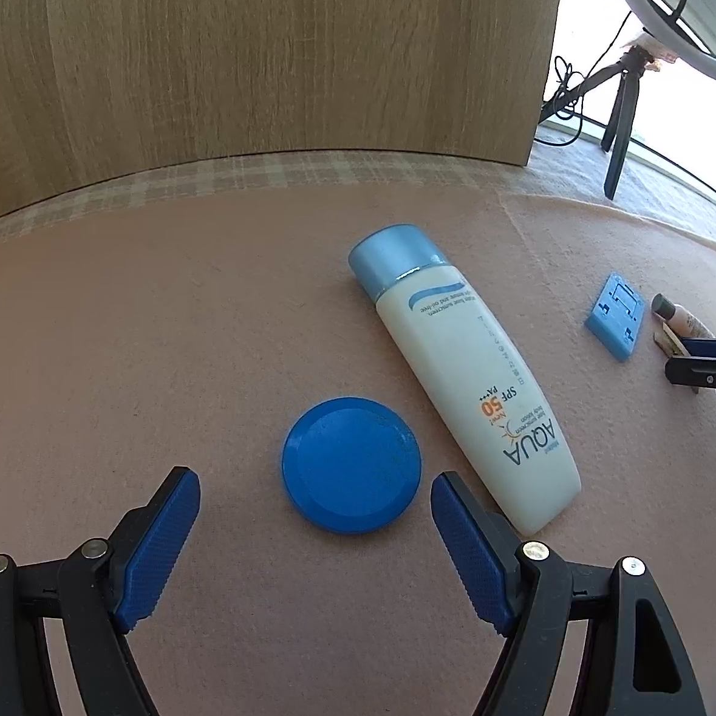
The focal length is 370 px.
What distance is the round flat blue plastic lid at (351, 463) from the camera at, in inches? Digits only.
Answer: 5.0
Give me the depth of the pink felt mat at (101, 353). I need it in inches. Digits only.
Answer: 6.3
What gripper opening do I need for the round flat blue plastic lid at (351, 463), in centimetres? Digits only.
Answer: 5.0
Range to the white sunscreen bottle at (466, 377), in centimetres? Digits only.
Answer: 13.2
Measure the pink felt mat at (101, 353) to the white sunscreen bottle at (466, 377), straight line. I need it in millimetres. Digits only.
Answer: 162
